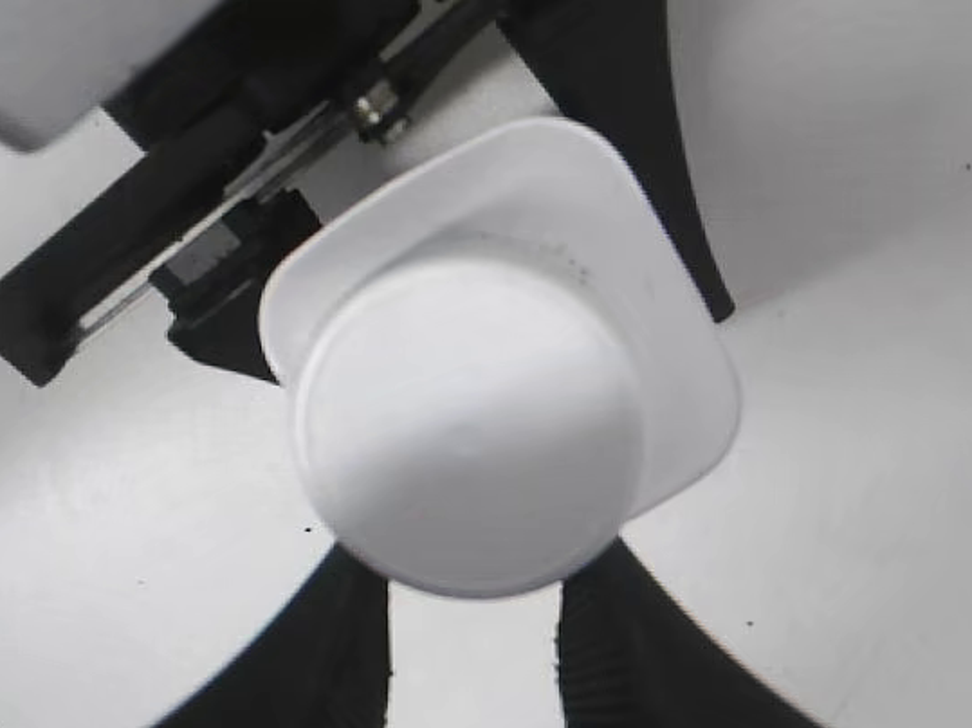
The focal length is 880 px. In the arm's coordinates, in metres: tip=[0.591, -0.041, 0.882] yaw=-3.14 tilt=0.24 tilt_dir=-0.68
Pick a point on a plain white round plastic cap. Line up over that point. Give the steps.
Plain white round plastic cap: at (471, 427)
Where the gripper would land: (546, 390)
Error right in the picture ≈ 0.002 m
Error up in the picture ≈ 0.028 m, ignoring height (the point only appears below the landing spot because of the viewpoint)
Picture right, in the arm's axes = (cos(yaw), sin(yaw)) = (cos(-3.14), sin(-3.14)) = (-1.000, -0.002)
Picture up, in the arm's axes = (-sin(yaw), cos(yaw)) = (0.002, -1.000)
Move = error right * picture right + error up * picture up = 0.002 * (-1.000, -0.002) + 0.028 * (0.002, -1.000) = (-0.002, -0.028) m
New position = tip + move = (0.591, -0.041) + (-0.002, -0.028) = (0.589, -0.069) m
Length of the move = sqrt((-0.002)^2 + (-0.028)^2) = 0.028 m
Lined up to begin with (within 0.02 m)? 0.028 >= 0.02, so no
